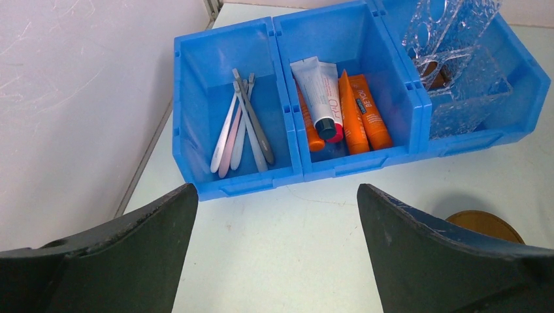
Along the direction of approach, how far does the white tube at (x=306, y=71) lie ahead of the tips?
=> 326 millimetres.
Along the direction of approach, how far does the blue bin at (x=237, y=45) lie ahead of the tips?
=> 345 millimetres.
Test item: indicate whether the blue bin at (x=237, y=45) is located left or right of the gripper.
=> Left.
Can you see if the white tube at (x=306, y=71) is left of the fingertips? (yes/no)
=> No.
